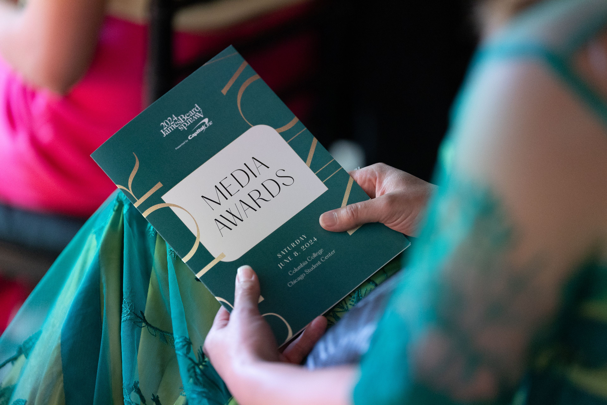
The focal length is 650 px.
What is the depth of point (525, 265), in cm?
31.9
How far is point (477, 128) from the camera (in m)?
0.315
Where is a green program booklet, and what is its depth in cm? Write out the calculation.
Pixel: (247, 192)
Edge pixels: (152, 105), (349, 292)
Size in the image = sqrt((349 - 152)**2 + (292 - 105)**2) = 272 px
True size ~ 20.5 cm
Depth = focal length * true size / size in the image = 650 * 20.5 / 272 = 49.0 cm
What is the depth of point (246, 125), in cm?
49.8
